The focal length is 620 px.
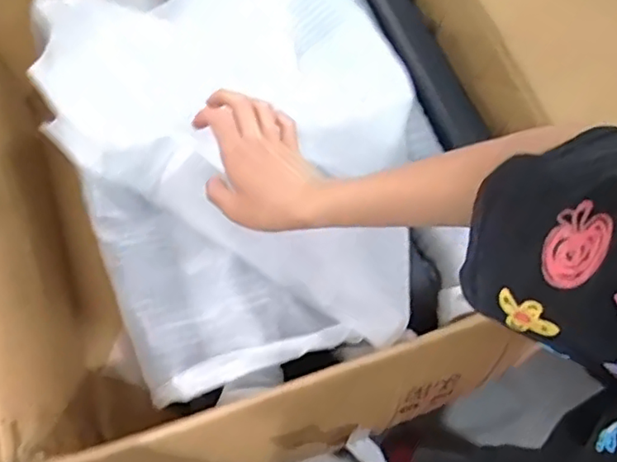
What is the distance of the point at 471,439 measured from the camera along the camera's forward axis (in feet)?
3.33

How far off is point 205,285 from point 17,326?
0.18m

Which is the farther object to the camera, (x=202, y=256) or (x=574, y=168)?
(x=202, y=256)

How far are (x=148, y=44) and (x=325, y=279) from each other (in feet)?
1.04

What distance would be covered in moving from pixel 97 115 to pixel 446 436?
723 mm

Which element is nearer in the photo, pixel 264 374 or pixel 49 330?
pixel 264 374

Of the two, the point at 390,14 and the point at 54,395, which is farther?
the point at 390,14

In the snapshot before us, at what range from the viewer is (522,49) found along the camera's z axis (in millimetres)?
649

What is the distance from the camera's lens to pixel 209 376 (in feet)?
1.95

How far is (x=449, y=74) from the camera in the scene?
715 millimetres

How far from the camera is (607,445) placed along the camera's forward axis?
0.23 meters

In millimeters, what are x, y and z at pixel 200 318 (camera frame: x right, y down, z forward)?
(-107, 86, 618)

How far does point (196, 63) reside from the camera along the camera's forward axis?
678 mm

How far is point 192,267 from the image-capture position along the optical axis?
2.048 feet

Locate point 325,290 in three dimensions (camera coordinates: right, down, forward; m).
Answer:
(0.017, 0.058, 0.606)

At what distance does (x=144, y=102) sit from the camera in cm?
66.6

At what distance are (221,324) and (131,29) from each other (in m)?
0.33

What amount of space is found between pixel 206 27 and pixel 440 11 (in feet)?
0.94

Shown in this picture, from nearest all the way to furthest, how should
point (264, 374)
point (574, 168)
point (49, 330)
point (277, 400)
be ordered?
point (574, 168)
point (277, 400)
point (264, 374)
point (49, 330)

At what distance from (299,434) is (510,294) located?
0.38 m

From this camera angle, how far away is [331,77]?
666 millimetres

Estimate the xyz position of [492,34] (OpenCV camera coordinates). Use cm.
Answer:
(20.2, -21.6, 67.1)

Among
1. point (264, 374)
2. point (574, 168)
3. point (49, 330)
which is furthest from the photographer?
point (49, 330)
